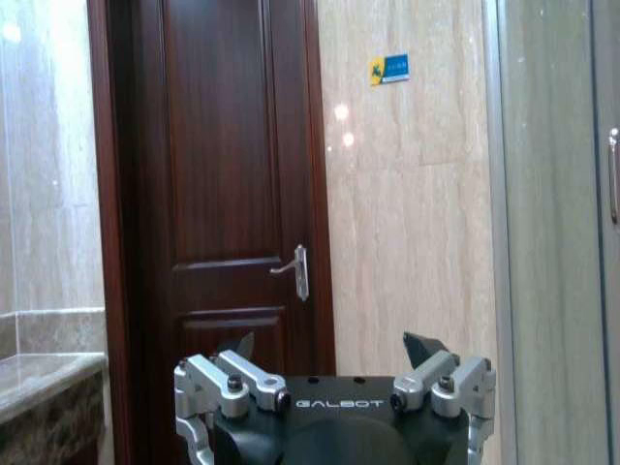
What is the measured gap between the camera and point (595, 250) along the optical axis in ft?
1.990

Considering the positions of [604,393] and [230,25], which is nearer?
[604,393]

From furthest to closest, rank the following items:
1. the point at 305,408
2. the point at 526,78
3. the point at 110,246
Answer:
the point at 110,246 > the point at 526,78 > the point at 305,408

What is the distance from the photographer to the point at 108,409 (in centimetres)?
119.5

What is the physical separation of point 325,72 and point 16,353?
1.431m

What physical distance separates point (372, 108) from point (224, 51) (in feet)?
2.010

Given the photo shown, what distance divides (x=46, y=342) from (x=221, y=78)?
3.431 feet

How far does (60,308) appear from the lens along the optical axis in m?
1.246

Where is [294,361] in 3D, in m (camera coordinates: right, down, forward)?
(-0.073, 0.355, 1.195)

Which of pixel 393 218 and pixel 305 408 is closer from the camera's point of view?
pixel 305 408

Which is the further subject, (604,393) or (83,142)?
(83,142)

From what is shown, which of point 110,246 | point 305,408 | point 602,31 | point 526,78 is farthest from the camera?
point 110,246

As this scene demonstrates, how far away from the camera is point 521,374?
3.022 feet

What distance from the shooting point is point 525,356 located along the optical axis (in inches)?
35.61

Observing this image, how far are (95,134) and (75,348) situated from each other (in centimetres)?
62.8

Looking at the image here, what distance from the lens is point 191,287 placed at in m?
1.253

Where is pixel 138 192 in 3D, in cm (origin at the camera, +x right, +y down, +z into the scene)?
(-71.0, -13.6, 127.2)

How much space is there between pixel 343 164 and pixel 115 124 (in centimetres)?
87.1

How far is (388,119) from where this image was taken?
1.044 metres

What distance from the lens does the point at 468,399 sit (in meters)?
0.147

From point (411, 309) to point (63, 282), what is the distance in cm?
133.1

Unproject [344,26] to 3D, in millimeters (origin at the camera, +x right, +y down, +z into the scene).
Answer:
(105, -534, 1066)

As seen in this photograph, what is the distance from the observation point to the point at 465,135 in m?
1.009
